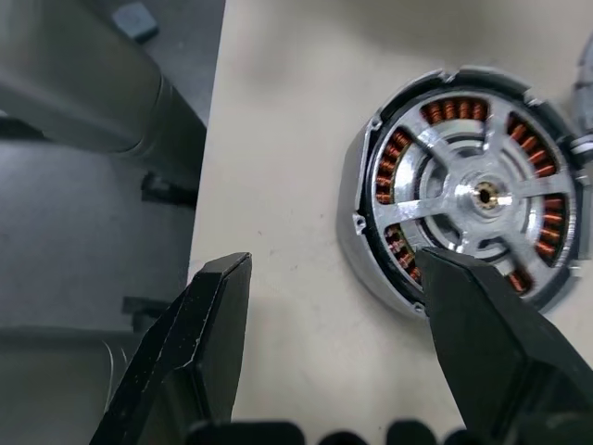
From the camera's point of view, how much farther is pixel [494, 129] than pixel [189, 353]?
(A) 4 centimetres
(B) 10 centimetres
(C) 3 centimetres
(D) 7 centimetres

(D) 7 centimetres

How far does the camera sit from pixel [404, 131]?
(A) 6 centimetres
(B) 13 centimetres

(B) 13 centimetres

Of the two, pixel [289, 83] and pixel [101, 208], which one is farther back?
(A) pixel [289, 83]
(B) pixel [101, 208]

(B) pixel [101, 208]

For this image, is pixel [503, 76] less than 5 centimetres away from the camera?
(A) No
(B) Yes

(A) No

Estimate the true distance between pixel [283, 308] and pixel [503, 76].
(A) 8 centimetres
(B) 11 centimetres

(B) 11 centimetres

distance camera pixel [283, 308]
(A) 8 centimetres
(B) 13 centimetres

(B) 13 centimetres

